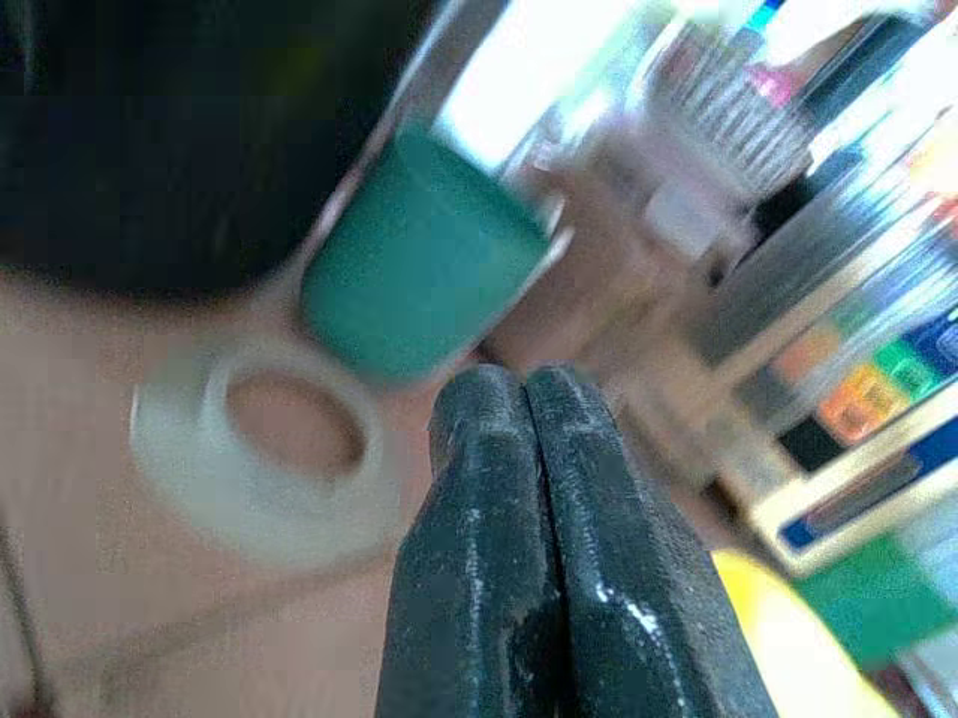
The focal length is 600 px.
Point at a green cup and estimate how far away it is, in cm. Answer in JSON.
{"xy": [412, 255], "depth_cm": 21.7}
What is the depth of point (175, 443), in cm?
17.9
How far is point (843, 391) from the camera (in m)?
0.357
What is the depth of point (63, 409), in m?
0.167
